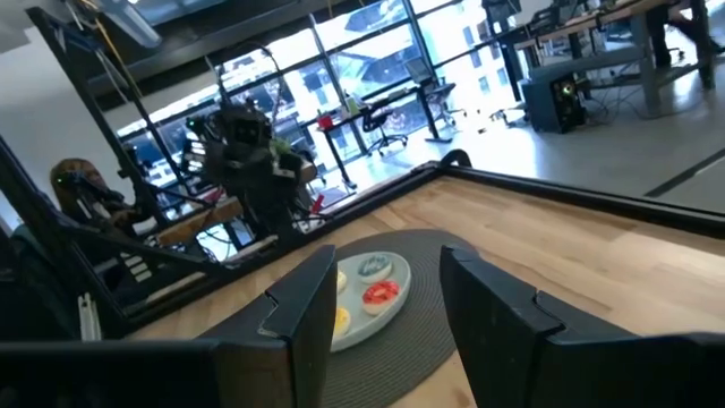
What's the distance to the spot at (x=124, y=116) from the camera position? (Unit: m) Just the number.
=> 2.90
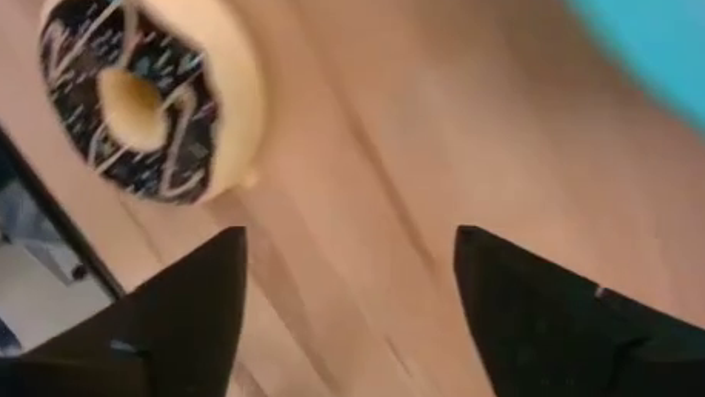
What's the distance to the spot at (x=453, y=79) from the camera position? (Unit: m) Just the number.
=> 0.13
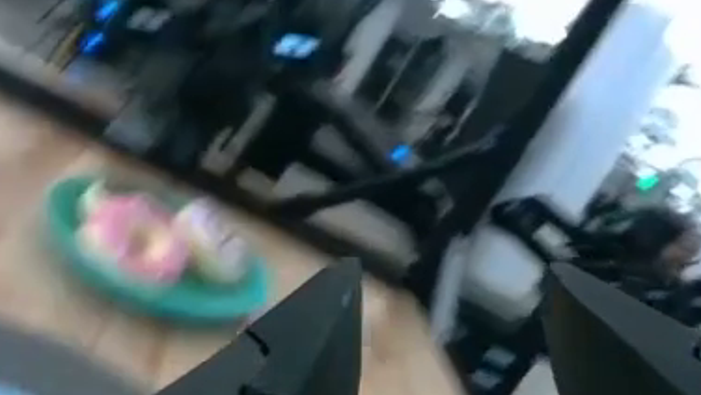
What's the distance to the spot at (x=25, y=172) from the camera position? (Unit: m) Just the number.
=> 0.40
